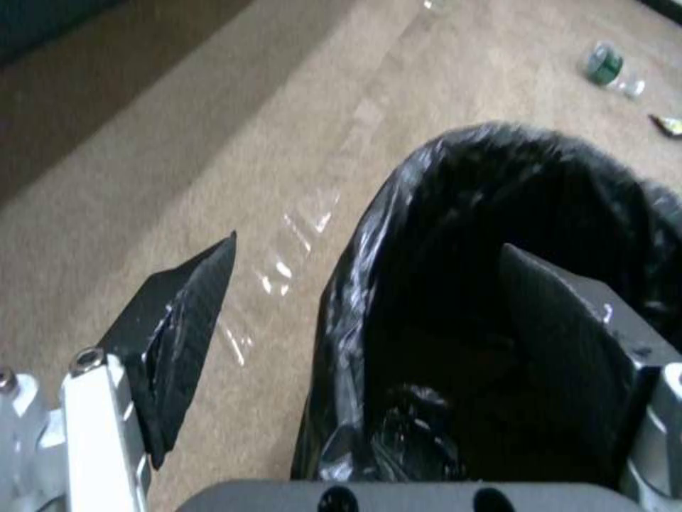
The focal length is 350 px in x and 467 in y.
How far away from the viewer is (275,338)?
16.66 inches

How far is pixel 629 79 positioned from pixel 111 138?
1345 millimetres

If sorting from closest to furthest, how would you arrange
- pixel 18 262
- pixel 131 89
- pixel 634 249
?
pixel 634 249 < pixel 18 262 < pixel 131 89

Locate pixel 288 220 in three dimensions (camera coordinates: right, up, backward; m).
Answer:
(-0.073, 0.037, -0.505)

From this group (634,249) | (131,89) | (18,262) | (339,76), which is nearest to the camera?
(634,249)

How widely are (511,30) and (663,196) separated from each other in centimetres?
96.7

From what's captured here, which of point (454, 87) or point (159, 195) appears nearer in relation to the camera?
point (159, 195)

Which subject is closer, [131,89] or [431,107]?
[131,89]

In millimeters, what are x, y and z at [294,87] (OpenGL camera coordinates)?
(-81, 229, -635)

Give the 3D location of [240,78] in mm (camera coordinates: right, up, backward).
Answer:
(-175, 234, -614)

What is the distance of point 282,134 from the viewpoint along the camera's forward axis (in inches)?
22.69

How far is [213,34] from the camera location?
0.651 metres

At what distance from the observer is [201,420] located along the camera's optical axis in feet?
1.197

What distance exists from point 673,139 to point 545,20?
432 mm

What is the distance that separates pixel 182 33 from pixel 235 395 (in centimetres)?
51.7

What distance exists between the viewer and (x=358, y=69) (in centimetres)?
70.9

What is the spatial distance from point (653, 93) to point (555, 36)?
319 mm

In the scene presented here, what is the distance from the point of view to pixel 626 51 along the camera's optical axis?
3.683 feet

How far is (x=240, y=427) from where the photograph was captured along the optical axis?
370mm

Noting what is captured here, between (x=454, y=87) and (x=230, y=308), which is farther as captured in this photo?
(x=454, y=87)

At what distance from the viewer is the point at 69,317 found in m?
0.381

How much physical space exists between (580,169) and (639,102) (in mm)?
1108

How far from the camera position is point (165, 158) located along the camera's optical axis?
1.649 ft
